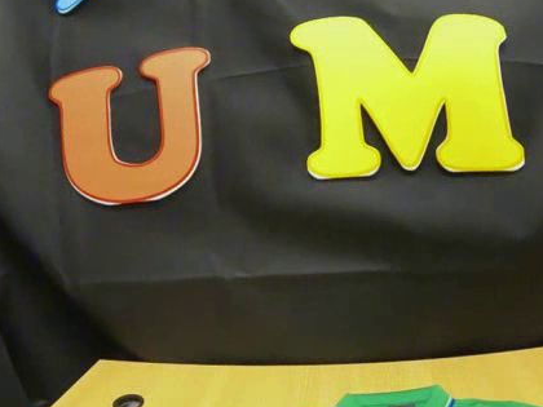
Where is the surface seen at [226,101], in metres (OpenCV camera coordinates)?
(-0.066, -0.177, 0.605)

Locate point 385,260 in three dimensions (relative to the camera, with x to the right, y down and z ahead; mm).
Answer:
(175, 95, 607)

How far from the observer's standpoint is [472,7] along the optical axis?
1.764ft

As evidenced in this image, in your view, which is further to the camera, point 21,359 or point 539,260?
point 21,359

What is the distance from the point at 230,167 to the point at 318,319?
1.002 feet

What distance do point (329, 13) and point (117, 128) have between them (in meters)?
0.387

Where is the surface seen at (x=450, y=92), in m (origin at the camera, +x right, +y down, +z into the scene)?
(0.265, -0.199, 0.564)

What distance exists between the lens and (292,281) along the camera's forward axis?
0.628 meters

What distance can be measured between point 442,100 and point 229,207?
373 mm

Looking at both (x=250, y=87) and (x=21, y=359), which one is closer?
(x=250, y=87)

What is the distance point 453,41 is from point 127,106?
51.8cm

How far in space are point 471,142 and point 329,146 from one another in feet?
0.712

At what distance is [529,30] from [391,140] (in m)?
0.342

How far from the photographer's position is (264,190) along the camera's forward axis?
2.019 ft

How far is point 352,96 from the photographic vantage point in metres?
0.582

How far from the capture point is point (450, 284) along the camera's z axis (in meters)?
0.601

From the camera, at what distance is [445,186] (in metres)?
0.583

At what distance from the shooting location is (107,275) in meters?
0.660

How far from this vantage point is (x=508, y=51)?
0.540m

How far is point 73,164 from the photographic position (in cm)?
64.1
